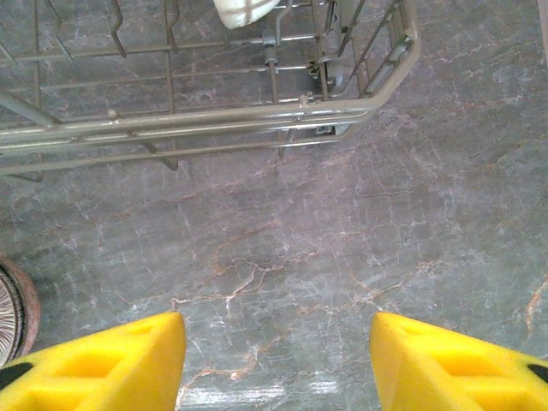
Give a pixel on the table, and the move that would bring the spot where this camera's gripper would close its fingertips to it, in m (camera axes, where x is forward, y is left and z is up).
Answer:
(291,248), offset (0.213, -0.012, -0.007)

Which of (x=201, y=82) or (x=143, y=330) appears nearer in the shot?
(x=143, y=330)

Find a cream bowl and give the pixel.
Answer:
(245, 9)

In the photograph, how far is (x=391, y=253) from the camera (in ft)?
1.021

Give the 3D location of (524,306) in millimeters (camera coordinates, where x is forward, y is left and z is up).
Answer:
(313, -233, -98)

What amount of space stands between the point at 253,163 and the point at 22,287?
207 millimetres

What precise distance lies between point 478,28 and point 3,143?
1.367ft

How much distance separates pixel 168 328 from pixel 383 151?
286 mm

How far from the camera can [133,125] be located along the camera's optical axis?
15.4 centimetres

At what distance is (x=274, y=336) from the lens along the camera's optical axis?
0.296 m

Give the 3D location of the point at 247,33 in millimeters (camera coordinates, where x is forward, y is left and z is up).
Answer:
(329, 29, 167)

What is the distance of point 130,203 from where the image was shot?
0.302 m

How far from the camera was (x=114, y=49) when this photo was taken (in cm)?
31.6

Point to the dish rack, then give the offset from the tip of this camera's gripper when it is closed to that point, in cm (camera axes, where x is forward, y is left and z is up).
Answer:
[214,120], offset (6.4, 3.0, 7.4)

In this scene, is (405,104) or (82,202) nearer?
(82,202)

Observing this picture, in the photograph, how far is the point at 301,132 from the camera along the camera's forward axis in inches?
12.58

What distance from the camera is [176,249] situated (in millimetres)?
300

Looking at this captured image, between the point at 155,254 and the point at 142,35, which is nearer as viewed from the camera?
the point at 155,254

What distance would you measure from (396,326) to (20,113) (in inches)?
6.16

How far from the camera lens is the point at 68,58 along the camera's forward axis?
12.10 inches
